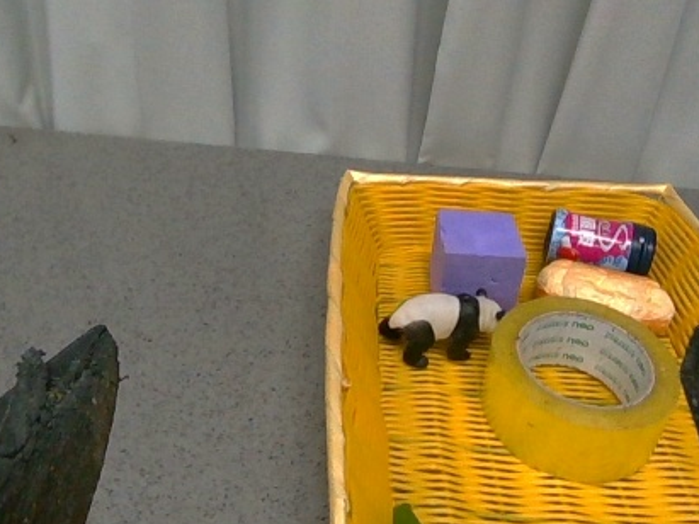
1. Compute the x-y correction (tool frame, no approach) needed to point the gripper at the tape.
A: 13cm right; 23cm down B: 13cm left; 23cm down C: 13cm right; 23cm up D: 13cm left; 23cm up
A
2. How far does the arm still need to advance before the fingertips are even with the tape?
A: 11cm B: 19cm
B
